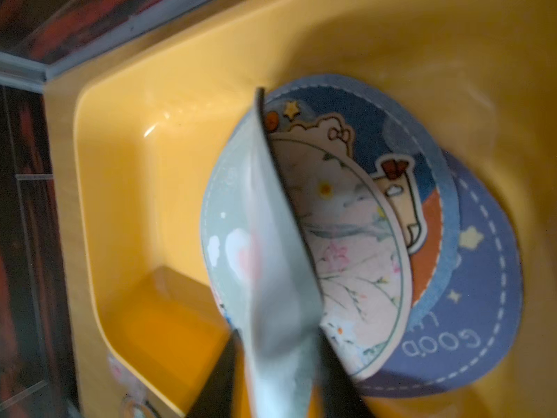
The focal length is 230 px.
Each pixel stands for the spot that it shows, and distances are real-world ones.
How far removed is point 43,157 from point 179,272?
49.3 cm

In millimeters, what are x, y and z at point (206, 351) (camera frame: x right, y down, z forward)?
(-72, 132, 230)

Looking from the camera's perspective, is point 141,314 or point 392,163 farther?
point 141,314

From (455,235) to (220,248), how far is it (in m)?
0.161

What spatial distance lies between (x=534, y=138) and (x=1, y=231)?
30.41 inches

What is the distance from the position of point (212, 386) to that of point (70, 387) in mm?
829

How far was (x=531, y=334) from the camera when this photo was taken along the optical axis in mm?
129

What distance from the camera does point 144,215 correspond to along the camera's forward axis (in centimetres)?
27.8

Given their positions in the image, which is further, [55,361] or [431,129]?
[55,361]

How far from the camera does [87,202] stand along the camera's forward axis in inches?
9.09

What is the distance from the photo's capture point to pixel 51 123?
42.6cm

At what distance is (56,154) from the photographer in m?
0.430

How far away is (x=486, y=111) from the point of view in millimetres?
126

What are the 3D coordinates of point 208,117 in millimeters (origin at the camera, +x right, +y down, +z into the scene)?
(-66, -80, 216)

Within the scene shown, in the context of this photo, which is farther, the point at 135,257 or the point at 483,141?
the point at 135,257

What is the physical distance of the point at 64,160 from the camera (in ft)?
1.364

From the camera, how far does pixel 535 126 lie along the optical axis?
11.8cm

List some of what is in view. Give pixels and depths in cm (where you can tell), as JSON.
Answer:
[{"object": "blue cartoon coaster", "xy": [389, 123], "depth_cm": 13.9}, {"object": "floral coaster", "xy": [349, 254], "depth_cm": 15.4}, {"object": "purple coaster", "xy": [475, 289], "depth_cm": 13.0}, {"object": "pale round coaster", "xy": [259, 231]}]
